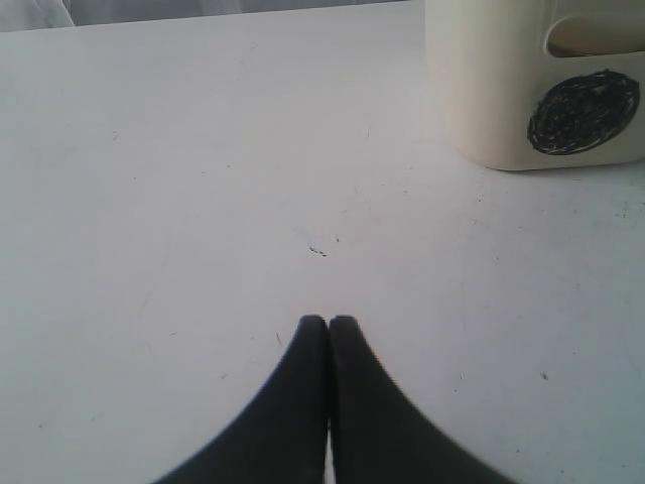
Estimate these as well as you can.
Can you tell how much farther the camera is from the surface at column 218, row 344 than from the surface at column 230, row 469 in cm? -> 21.4
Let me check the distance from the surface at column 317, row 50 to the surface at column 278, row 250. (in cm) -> 31.1
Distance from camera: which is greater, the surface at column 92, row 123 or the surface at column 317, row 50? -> surface at column 317, row 50
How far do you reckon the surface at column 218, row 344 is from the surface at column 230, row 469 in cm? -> 22.2
